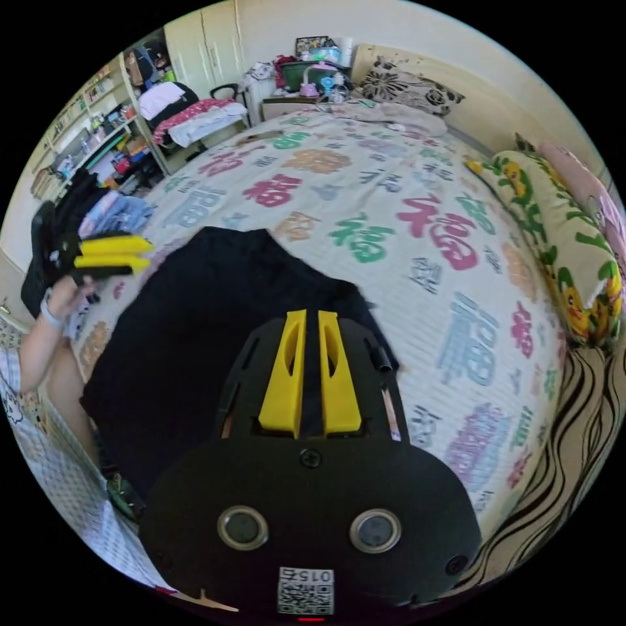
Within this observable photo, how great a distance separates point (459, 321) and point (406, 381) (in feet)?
0.464

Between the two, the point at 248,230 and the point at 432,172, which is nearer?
the point at 248,230

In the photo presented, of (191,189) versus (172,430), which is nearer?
(172,430)

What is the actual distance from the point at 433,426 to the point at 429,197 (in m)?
0.482

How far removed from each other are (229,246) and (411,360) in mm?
344

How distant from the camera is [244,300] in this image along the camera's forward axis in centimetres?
25.7

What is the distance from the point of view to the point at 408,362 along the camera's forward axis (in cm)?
22.8

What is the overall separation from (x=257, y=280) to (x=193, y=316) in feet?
0.388

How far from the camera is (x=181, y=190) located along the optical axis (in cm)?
37.9

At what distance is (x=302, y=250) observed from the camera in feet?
0.931

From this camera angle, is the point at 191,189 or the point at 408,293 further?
the point at 191,189

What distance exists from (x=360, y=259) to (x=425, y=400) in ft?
0.756

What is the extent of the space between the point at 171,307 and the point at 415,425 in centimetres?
41.8

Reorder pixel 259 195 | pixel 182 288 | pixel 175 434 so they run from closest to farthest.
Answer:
1. pixel 175 434
2. pixel 182 288
3. pixel 259 195

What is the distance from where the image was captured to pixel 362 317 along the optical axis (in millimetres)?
230

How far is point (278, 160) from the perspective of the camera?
0.395 metres

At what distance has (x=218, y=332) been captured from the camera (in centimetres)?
24.5

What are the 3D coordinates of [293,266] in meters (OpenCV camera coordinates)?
(-0.031, -0.078, 0.268)

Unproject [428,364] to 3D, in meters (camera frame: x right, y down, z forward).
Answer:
(0.163, 0.065, 0.227)

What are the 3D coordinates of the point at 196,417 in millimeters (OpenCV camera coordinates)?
(-170, 143, 208)

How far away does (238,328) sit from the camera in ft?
0.806

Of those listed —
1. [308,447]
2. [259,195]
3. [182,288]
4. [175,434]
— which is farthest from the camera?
[259,195]

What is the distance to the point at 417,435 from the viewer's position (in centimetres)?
19.8
